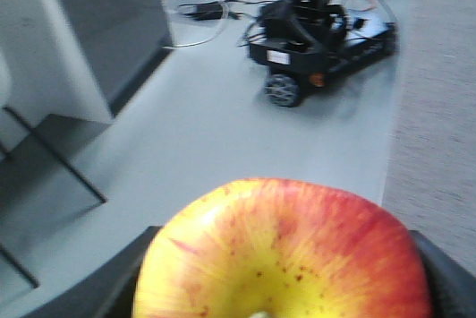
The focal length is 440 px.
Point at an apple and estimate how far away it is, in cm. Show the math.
Pixel: (277, 278)
Edges: (139, 278), (425, 278)
Apparent size = 425 - 139 = 286 px
Actual size ≈ 5.9 cm
Depth = focal length * actual size / apparent size = 440 * 5.9 / 286 = 9.1 cm
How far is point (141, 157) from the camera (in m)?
1.757
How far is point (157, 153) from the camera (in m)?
1.769
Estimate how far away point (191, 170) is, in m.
1.691
